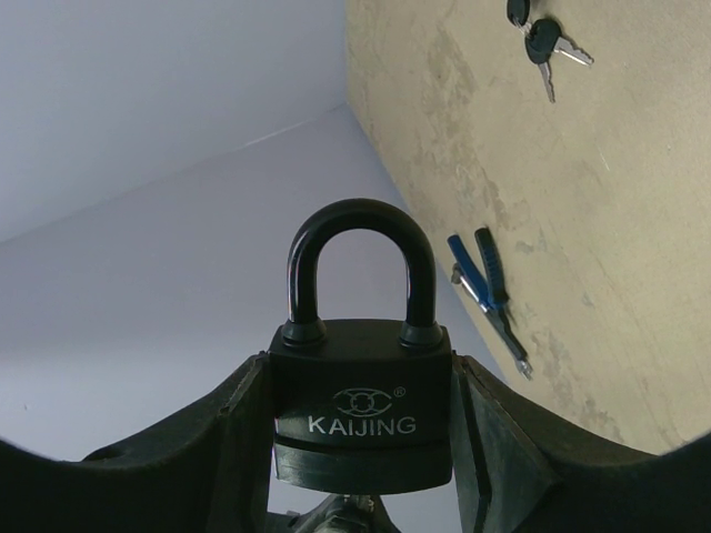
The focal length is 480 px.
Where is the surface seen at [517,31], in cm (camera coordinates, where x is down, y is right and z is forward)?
(-18.5, 12.7, 37.5)

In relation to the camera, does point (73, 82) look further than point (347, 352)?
Yes

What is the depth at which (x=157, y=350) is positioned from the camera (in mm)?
805

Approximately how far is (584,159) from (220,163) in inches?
27.65

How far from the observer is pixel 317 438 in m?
0.142

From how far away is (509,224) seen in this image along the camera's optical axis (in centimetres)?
52.5

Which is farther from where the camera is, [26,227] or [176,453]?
[26,227]

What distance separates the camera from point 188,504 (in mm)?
72

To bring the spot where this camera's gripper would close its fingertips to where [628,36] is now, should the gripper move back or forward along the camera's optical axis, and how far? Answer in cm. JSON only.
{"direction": "forward", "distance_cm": 13.7}

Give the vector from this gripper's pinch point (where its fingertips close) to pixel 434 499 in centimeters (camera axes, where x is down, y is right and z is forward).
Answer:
(32.1, 12.0, 58.7)

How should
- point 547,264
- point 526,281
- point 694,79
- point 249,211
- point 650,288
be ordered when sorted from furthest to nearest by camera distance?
point 249,211
point 526,281
point 547,264
point 650,288
point 694,79

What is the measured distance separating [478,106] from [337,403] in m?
0.416

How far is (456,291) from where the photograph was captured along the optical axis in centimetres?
81.5

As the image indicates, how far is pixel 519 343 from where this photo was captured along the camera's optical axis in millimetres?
641

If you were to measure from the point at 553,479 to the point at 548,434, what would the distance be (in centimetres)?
2.0

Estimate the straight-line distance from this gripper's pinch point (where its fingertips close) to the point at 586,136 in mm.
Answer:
300

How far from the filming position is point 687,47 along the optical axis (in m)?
0.252

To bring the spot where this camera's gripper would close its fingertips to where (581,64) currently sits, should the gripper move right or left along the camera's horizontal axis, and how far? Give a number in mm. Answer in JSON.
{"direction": "right", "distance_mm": 153}

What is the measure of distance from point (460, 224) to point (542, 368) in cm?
21.5

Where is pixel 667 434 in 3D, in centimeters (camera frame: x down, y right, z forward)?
(15.1, 28.0, 41.9)

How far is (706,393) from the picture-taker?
0.350m

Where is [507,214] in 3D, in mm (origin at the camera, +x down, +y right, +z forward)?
(-56, 165, 519)

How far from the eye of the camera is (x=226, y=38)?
68.0 cm

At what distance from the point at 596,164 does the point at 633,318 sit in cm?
13.5

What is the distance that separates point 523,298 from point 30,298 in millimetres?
802

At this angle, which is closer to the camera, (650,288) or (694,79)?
(694,79)

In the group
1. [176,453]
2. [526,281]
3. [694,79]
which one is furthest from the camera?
[526,281]
